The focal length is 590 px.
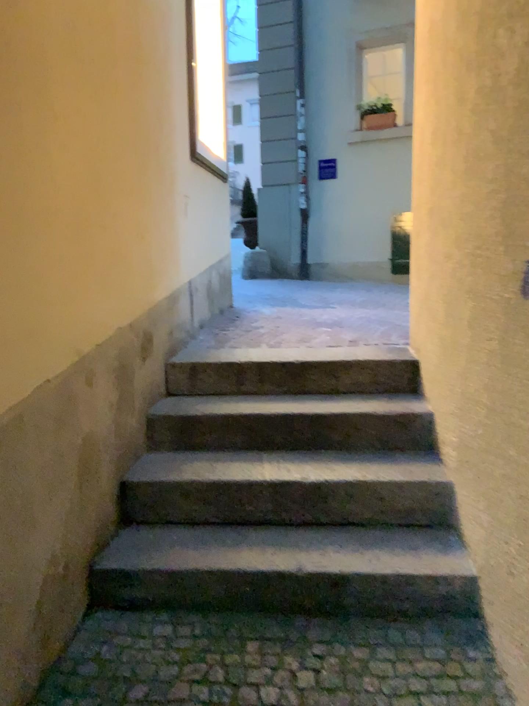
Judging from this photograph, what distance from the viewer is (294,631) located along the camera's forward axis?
187 cm

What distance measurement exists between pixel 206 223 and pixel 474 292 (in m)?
2.06

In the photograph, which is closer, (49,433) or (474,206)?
(49,433)

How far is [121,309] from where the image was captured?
2.27 m

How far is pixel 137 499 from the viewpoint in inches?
90.7

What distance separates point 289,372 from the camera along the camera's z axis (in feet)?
9.43

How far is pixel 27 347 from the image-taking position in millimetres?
1577

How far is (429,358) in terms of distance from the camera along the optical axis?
266 centimetres

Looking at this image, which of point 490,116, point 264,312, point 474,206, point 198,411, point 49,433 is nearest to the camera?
point 49,433

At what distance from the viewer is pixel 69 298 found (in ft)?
5.93

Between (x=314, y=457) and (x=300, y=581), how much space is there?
558 millimetres

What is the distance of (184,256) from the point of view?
3211 millimetres

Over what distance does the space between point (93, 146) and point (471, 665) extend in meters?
2.00

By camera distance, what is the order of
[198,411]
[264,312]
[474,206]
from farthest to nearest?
[264,312] → [198,411] → [474,206]

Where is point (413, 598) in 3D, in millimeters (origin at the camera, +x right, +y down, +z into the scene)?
(482, 814, 1887)

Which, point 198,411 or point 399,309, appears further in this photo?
point 399,309

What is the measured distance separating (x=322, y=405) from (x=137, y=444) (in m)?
0.82

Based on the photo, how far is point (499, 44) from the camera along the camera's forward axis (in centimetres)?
170

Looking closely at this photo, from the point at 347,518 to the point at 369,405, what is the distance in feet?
1.94

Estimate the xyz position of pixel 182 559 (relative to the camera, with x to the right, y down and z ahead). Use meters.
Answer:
(-0.29, 0.75, 2.06)

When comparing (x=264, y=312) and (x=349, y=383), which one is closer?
(x=349, y=383)

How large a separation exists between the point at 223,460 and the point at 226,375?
0.60 metres

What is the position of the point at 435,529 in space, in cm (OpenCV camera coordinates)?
(63, 68, 216)
